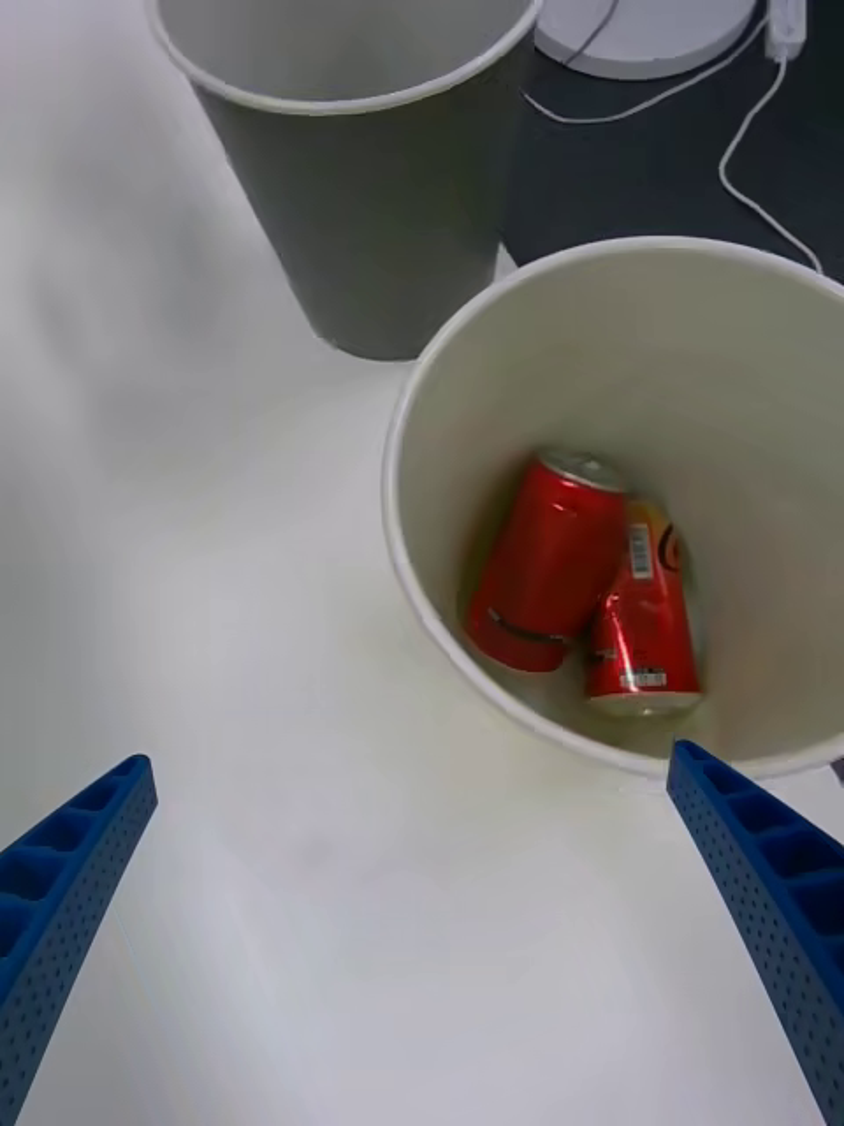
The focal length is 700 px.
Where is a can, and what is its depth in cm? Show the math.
Location: (563, 533)
Edges: (508, 665), (597, 460)
Apparent size = √((597 - 508)² + (665 - 460)²) = 223 px
Real size ≈ 12.4 cm
Depth = focal length × real size / apparent size = 700 × 12.4 / 223 = 38.9 cm
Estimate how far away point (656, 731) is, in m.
0.394
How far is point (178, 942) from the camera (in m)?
0.411
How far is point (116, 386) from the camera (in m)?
0.554
